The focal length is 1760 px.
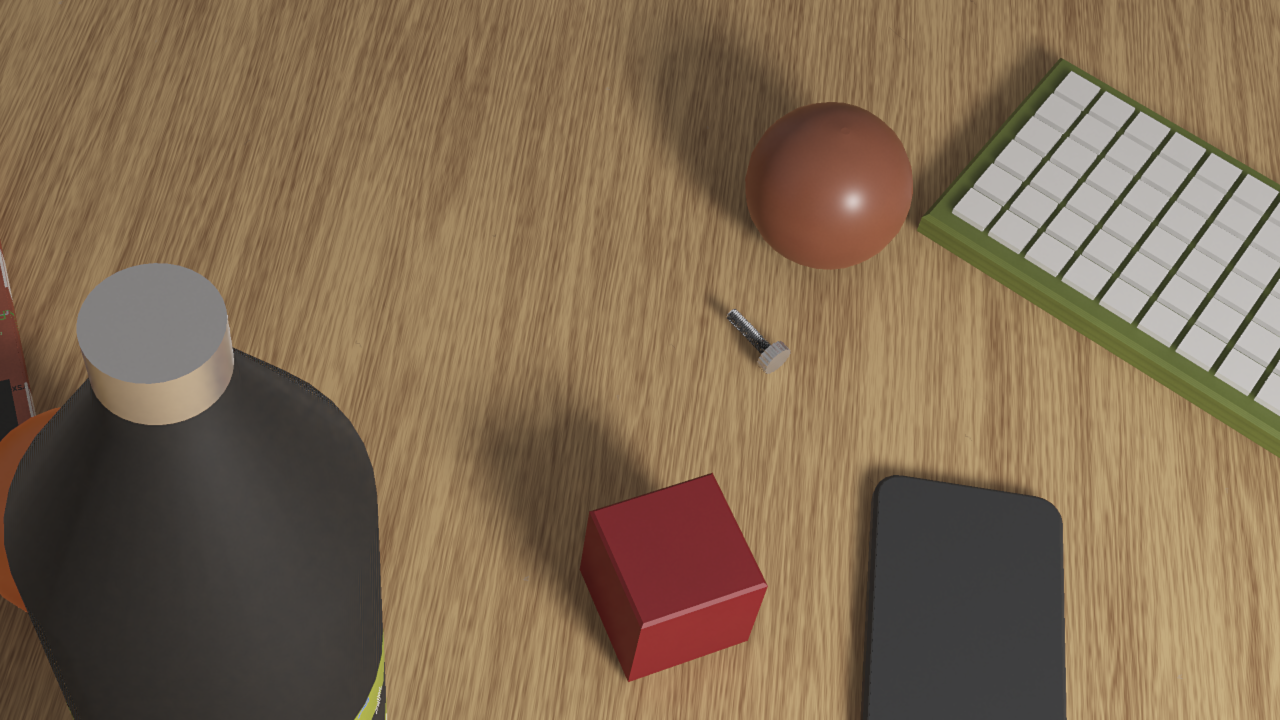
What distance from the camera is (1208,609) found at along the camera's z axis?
0.70 meters

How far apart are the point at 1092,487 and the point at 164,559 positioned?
452 millimetres

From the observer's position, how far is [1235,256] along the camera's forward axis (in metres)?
0.79

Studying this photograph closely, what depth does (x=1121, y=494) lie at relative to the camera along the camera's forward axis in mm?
730

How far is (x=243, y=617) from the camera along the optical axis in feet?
1.31

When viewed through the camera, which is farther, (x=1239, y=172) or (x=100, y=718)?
(x=1239, y=172)

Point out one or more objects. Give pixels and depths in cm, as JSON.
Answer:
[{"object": "bolt", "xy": [767, 351], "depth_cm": 73.5}, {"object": "cube", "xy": [671, 576], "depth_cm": 63.2}]

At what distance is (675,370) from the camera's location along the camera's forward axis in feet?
2.43

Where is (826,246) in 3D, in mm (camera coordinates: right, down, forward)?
(78, -47, 735)

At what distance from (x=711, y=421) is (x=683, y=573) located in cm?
11.0

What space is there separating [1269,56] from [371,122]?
0.45 m

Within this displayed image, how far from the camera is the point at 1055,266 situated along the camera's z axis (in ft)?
2.53

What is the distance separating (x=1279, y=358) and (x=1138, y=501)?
0.10m

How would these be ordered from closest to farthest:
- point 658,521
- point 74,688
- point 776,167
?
point 74,688 < point 658,521 < point 776,167

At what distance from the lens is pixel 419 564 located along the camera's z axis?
0.68 m

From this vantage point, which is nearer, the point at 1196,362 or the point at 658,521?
the point at 658,521

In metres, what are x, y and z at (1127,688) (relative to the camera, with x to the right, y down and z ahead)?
(0.189, 0.127, 0.681)

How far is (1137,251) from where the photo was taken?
0.79 metres
